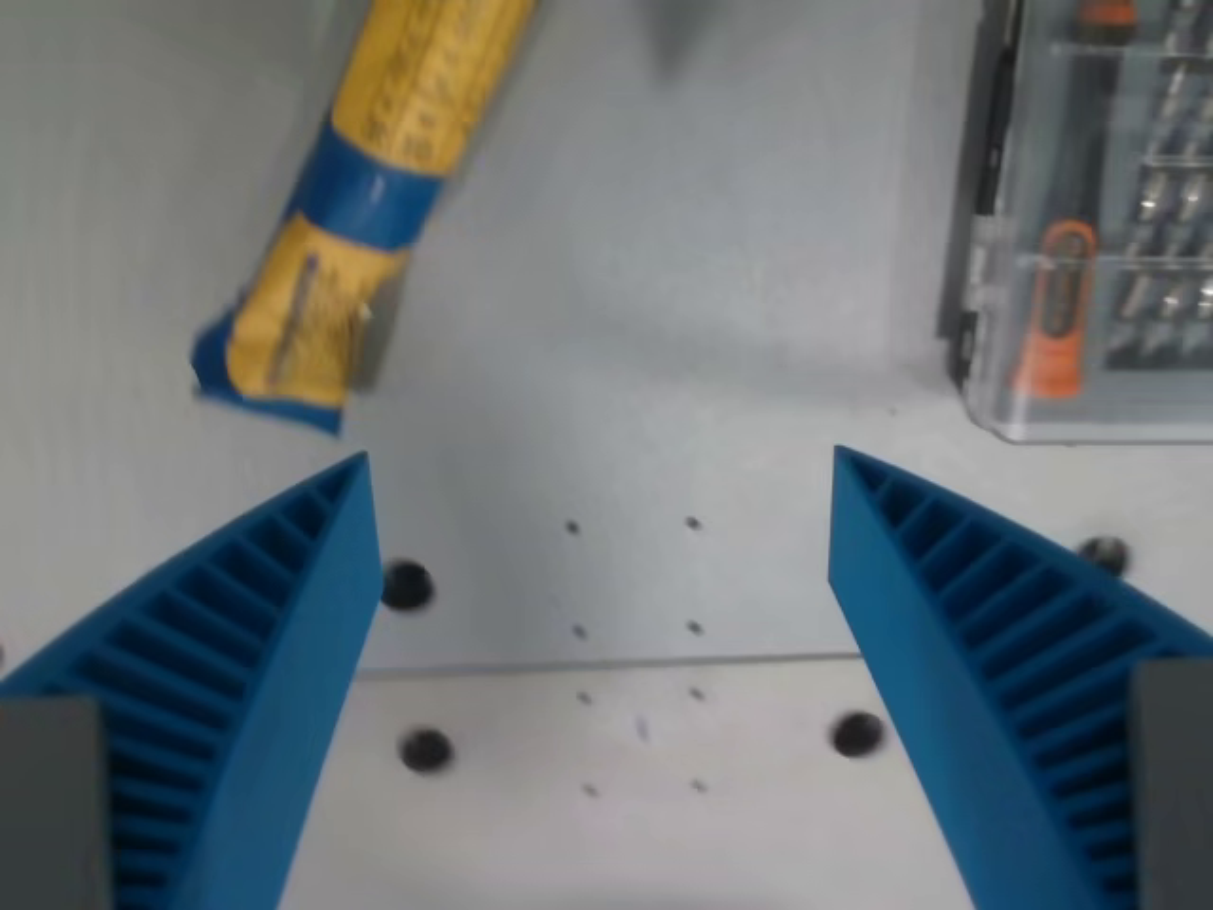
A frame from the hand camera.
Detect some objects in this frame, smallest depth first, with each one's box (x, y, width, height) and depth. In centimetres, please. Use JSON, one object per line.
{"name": "yellow and blue tube", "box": [191, 0, 343, 432], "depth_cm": 25.9}
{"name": "clear plastic screwdriver case", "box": [963, 0, 250, 442], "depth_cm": 30.0}
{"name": "orange and black screwdriver", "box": [1014, 0, 123, 398], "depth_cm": 30.8}

